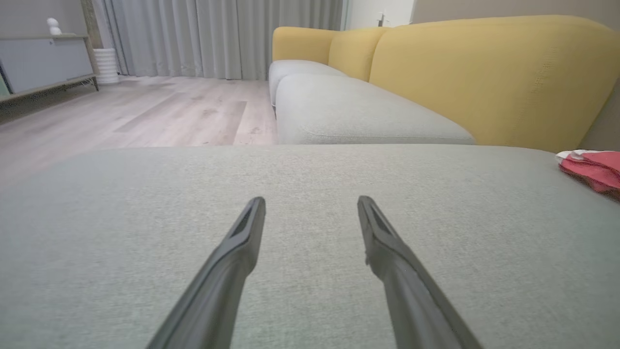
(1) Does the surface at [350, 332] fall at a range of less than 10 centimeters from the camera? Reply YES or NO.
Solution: NO
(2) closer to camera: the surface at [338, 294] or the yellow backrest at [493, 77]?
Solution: the surface at [338, 294]
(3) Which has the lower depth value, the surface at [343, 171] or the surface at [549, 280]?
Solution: the surface at [549, 280]
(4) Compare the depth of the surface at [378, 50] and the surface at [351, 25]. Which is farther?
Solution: the surface at [351, 25]
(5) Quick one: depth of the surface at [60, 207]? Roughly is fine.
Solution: around 24 centimeters
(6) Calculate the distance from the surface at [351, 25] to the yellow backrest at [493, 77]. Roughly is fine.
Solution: around 263 centimeters
